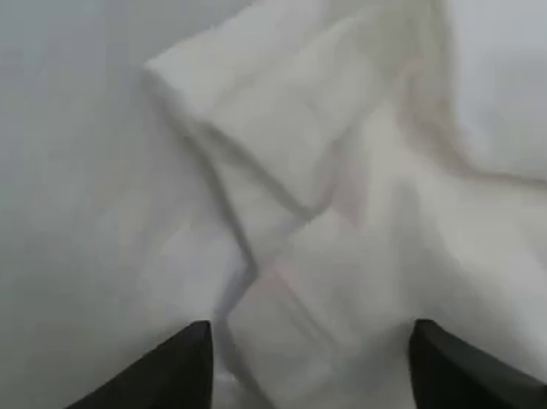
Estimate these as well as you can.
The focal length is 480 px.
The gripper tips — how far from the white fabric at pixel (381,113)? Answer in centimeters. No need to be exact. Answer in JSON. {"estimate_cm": 7}
